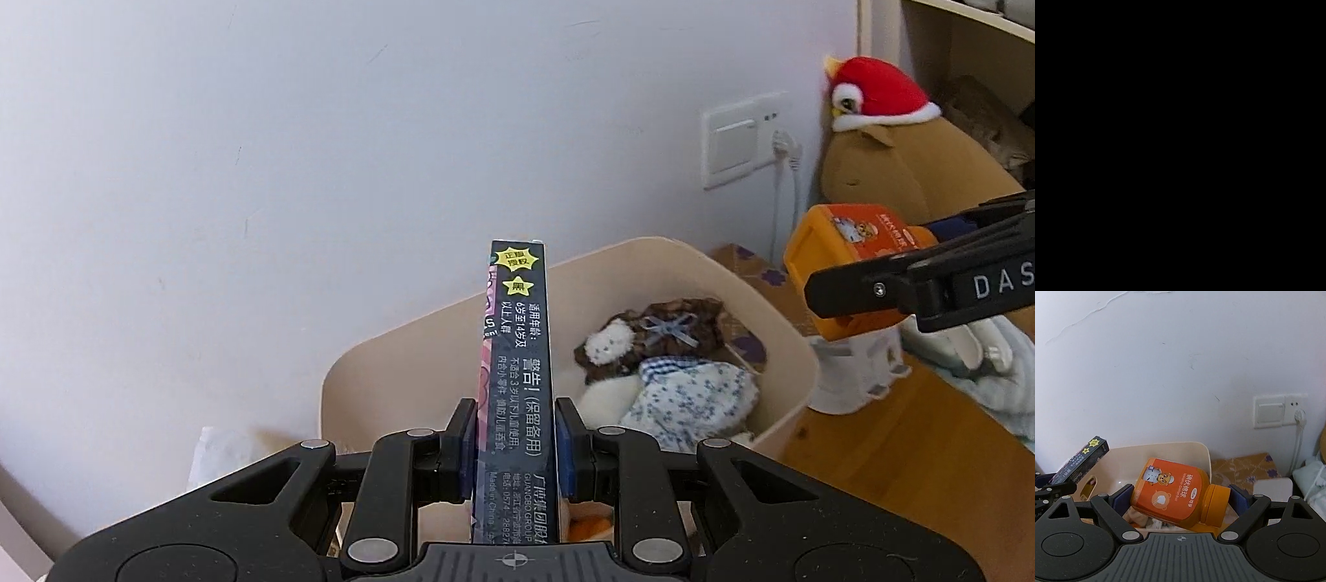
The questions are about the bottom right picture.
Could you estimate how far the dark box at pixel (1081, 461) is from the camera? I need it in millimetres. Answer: 217
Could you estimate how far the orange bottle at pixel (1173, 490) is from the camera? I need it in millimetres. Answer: 110
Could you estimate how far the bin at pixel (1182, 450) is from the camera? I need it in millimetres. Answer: 364
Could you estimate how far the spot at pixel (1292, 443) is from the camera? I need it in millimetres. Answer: 418
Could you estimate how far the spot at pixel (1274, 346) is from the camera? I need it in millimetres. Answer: 284
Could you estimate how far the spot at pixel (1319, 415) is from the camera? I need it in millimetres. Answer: 361
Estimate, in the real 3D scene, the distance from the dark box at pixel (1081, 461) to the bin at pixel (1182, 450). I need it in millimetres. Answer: 212
